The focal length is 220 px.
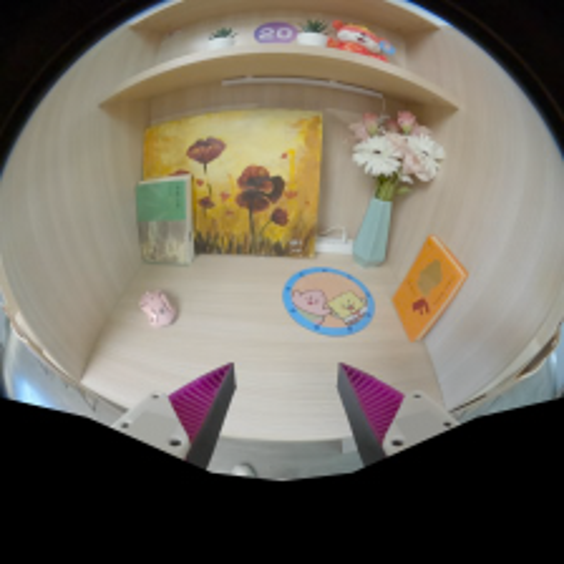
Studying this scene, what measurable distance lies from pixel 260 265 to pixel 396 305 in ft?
1.185

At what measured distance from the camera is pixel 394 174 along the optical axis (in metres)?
0.416

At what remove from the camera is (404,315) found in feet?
1.438

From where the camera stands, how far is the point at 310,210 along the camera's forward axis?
0.536 meters

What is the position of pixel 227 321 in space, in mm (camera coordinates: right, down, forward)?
(-113, 82, 441)

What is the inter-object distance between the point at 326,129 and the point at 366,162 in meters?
0.185

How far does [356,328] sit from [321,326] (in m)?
0.076

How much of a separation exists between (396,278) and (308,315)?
29.4 centimetres

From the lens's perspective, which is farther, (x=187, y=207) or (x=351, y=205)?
(x=351, y=205)

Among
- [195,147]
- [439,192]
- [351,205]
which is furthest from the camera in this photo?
[351,205]

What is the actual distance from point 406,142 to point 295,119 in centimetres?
26.1

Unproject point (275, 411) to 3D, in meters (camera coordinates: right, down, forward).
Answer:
(-0.011, 0.206, 0.305)

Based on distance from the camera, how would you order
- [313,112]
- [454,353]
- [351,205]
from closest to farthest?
[454,353], [313,112], [351,205]

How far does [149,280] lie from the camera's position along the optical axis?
0.520m

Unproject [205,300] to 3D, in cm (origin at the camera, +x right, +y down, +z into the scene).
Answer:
(-17.6, 4.5, 48.0)

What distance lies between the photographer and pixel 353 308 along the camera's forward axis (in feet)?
1.573

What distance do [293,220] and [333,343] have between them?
12.58 inches

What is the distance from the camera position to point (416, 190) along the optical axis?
434mm

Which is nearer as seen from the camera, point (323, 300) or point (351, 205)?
point (323, 300)

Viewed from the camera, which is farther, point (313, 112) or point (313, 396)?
point (313, 112)

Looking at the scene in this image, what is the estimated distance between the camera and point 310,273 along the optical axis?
0.567 metres

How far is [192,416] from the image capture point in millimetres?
82

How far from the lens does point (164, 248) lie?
0.550 meters
